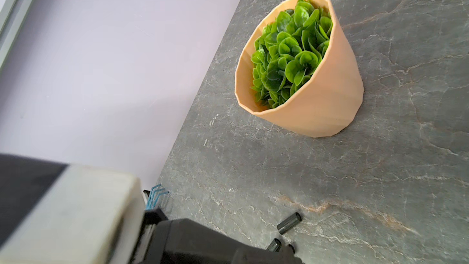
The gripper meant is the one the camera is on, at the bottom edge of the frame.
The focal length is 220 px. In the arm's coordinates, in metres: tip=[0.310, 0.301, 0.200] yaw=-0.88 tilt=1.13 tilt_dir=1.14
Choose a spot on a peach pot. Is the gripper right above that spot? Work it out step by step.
Peach pot: pixel (321, 108)
Going straight down, the gripper lands at: (259, 260)
Error right in the image ≈ -0.010 m (measured in the arm's xy plane; from this camera angle, the point appears right of the landing spot)
Error up in the image ≈ 0.131 m
Image right, in the arm's axes = (cos(yaw), sin(yaw)) = (cos(-0.88), sin(-0.88)) = (0.637, -0.771)
Image up, in the arm's axes = (-sin(yaw), cos(yaw)) = (0.771, 0.637)
Move = error right × image right + error up × image up = -0.010 × (0.637, -0.771) + 0.131 × (0.771, 0.637) = (0.095, 0.091) m
New position = tip + move = (0.310, 0.301) + (0.095, 0.091) = (0.405, 0.392) m
Length of the move = √(0.095² + 0.091²) = 0.132 m
Lined up (within 0.02 m)? 0.132 ≥ 0.02, so no
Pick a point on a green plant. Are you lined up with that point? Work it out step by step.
Green plant: pixel (291, 45)
Going straight down, the gripper lands at: (259, 260)
Error right in the image ≈ -0.010 m (measured in the arm's xy plane; from this camera angle, the point appears right of the landing spot)
Error up in the image ≈ 0.182 m
Image right, in the arm's axes = (cos(yaw), sin(yaw)) = (cos(-0.88), sin(-0.88)) = (0.637, -0.771)
Image up, in the arm's axes = (-sin(yaw), cos(yaw)) = (0.771, 0.637)
Move = error right × image right + error up × image up = -0.010 × (0.637, -0.771) + 0.182 × (0.771, 0.637) = (0.134, 0.124) m
New position = tip + move = (0.310, 0.301) + (0.134, 0.124) = (0.444, 0.425) m
Length of the move = √(0.134² + 0.124²) = 0.183 m
Lined up (within 0.02 m)? 0.183 ≥ 0.02, so no
